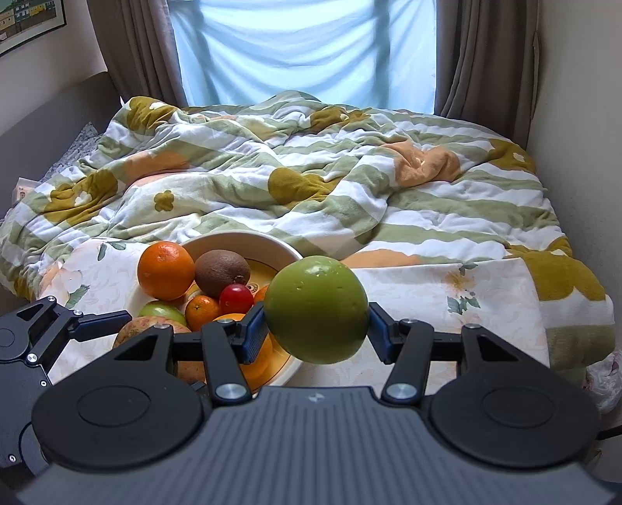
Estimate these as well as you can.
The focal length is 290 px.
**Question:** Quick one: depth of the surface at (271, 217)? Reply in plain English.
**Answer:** Relative to the camera, the surface at (271, 217) sits at a depth of 64.3cm.

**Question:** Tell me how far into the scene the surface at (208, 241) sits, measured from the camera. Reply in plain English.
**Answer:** Judging by eye, the surface at (208, 241) is 30.0cm from the camera.

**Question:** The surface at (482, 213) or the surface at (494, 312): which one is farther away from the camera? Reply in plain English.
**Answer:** Checking the surface at (482, 213) against the surface at (494, 312), the farther from the camera turns out to be the surface at (482, 213).

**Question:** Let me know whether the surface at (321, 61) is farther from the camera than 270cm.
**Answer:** No.

